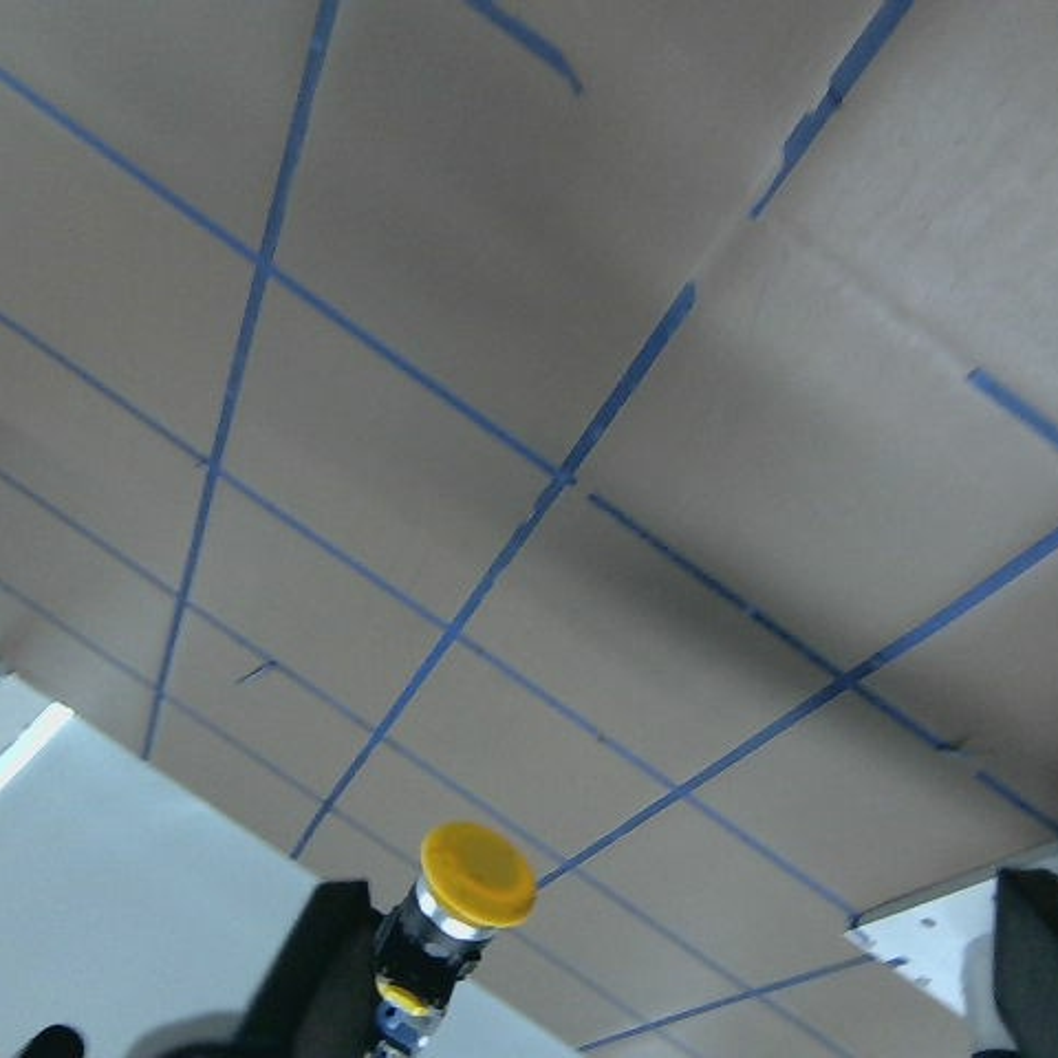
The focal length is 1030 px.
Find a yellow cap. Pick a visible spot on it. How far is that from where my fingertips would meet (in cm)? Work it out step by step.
Where the fingertips would meet: pixel (677, 898), depth ≈ 16.0 cm
Yellow cap: pixel (477, 871), depth ≈ 38.5 cm
Ahead = object depth - fingertip depth = 38.5 - 16.0 = 22.5 cm
Right of the fingertips ≈ -5.9 cm
Down from the fingertips ≈ 7.1 cm
Straight-line distance = √(ahead² + right² + down²) = √(22.5² + (-5.9)² + 7.1²) = 24.3 cm
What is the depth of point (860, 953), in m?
0.933
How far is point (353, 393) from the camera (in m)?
0.721
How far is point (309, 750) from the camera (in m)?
1.143
